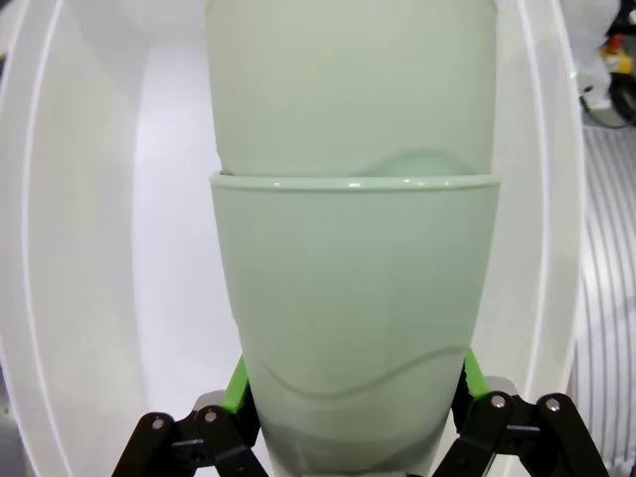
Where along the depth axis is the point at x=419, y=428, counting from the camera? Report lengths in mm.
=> Approximately 92 mm.
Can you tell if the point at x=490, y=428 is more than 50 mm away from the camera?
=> Yes.
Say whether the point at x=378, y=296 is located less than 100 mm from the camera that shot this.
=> Yes.
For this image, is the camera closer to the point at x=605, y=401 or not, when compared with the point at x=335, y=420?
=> No.
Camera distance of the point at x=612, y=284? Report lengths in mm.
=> Approximately 435 mm.
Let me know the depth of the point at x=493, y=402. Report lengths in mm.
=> Approximately 89 mm.
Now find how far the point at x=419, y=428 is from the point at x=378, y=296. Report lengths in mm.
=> Approximately 53 mm.
